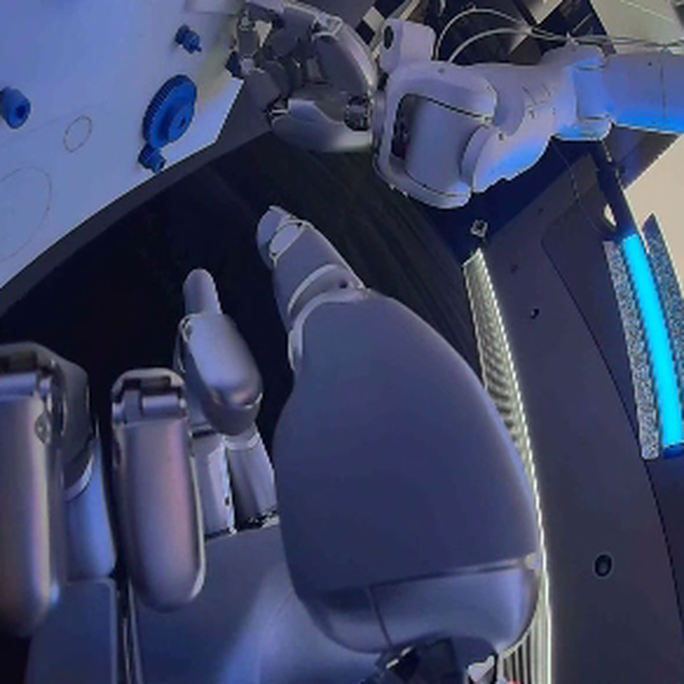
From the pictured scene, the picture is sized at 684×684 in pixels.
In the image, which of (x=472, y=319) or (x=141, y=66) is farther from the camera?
(x=472, y=319)

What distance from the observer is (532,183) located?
2.52 m

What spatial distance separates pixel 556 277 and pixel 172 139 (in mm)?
2272

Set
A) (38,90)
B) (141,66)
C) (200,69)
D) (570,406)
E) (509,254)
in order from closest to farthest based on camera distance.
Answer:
(38,90)
(141,66)
(200,69)
(570,406)
(509,254)

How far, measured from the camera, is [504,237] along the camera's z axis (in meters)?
2.60

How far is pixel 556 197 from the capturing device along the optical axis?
2286 millimetres

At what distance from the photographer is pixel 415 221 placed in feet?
7.57

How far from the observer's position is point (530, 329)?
5.953ft

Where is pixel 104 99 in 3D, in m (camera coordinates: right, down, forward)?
(-0.154, -0.134, 0.148)

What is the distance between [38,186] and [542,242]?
8.895 ft

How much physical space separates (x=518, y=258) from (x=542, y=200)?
62.6 centimetres

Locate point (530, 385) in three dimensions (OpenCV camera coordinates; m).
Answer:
(1.047, 0.187, 1.601)

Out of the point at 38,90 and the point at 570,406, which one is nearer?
the point at 38,90

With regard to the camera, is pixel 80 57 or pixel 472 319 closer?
pixel 80 57

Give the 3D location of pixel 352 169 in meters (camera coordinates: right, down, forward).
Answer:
(0.081, -0.821, 1.793)

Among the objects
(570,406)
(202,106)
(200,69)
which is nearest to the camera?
(200,69)

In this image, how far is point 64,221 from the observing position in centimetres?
18.0

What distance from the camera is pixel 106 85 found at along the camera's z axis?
0.14m

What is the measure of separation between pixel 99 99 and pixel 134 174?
10.9 centimetres

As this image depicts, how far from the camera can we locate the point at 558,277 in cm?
184.0

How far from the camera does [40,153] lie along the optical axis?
0.12 metres

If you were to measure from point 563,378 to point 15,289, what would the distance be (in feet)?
6.31

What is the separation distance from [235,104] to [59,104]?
0.944 feet
